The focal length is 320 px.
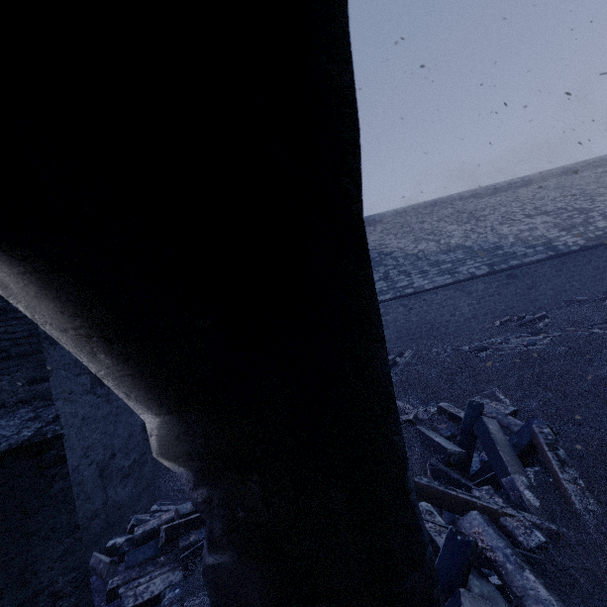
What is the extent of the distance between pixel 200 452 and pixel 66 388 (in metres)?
4.68

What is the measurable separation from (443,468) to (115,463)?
16.4ft

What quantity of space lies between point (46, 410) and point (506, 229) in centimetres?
2145

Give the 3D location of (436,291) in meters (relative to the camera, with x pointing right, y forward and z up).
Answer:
(6.68, 15.97, 0.62)

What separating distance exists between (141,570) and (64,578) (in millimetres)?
1526

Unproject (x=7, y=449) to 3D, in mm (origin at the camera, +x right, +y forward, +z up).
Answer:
(-2342, 2505, -1149)

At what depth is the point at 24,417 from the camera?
2.75 meters

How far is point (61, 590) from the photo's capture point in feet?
8.47

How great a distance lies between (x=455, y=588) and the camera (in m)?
2.18

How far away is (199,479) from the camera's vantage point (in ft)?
4.17

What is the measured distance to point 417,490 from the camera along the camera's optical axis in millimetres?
3316

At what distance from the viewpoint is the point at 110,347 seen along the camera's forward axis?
886 millimetres

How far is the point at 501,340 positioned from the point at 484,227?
31.5 feet

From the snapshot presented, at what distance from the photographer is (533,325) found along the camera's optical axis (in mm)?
12515

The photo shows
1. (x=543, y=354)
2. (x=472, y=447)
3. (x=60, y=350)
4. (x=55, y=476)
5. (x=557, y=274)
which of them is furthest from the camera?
(x=557, y=274)

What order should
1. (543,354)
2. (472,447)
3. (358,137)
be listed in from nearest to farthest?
(358,137) < (472,447) < (543,354)

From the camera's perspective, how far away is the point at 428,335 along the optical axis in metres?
15.8

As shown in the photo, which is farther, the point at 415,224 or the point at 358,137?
the point at 415,224

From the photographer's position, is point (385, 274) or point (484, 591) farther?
point (385, 274)

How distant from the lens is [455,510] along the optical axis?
3.11m

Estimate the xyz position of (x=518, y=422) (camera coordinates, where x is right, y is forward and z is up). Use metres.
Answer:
(3.04, 4.52, -1.67)

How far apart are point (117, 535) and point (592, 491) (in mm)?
6043

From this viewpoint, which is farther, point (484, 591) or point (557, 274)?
point (557, 274)
